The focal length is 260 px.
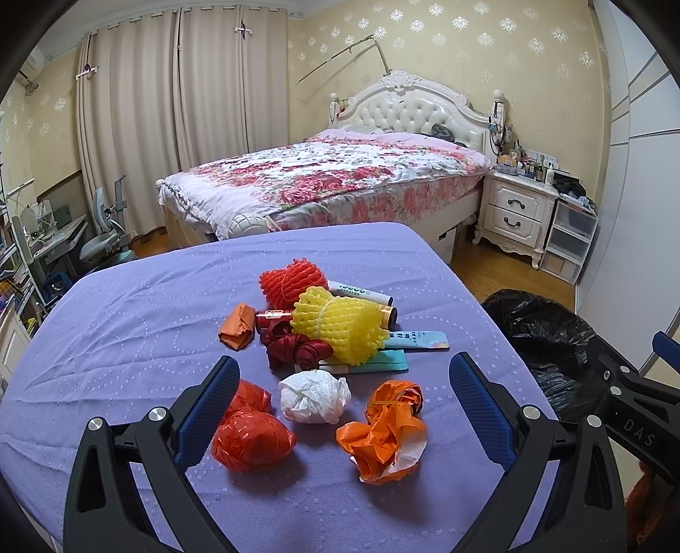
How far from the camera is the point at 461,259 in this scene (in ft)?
5.151

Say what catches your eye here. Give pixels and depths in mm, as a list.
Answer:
- purple-covered table (128,332): 245 mm
- white paper wad (315,396): 158 mm
- red plastic bag (251,438): 121 mm
- floral cover (332,179): 753 mm
- crumpled orange bag (383,434): 121 mm
- orange wrapper (238,328): 240 mm

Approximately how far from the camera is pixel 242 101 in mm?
2215

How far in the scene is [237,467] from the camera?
12.1 centimetres

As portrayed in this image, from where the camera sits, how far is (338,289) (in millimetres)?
291

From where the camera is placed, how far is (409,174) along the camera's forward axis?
0.946 metres

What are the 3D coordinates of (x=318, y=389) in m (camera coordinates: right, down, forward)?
(-0.017, 0.068, 0.160)

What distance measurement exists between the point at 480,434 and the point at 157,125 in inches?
117.34

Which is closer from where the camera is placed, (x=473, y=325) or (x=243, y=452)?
(x=243, y=452)

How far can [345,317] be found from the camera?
189 millimetres

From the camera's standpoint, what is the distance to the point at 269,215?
58.9cm

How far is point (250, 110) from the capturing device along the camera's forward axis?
7.695 feet

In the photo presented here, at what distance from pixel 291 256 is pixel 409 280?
174 millimetres

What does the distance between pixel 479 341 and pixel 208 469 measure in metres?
0.256

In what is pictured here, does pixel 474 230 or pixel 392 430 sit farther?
pixel 474 230

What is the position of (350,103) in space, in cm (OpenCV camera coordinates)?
(7.5, -194.4, 229.5)

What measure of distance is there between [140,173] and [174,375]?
2.728 metres

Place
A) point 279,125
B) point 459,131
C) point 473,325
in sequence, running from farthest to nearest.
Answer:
1. point 279,125
2. point 459,131
3. point 473,325
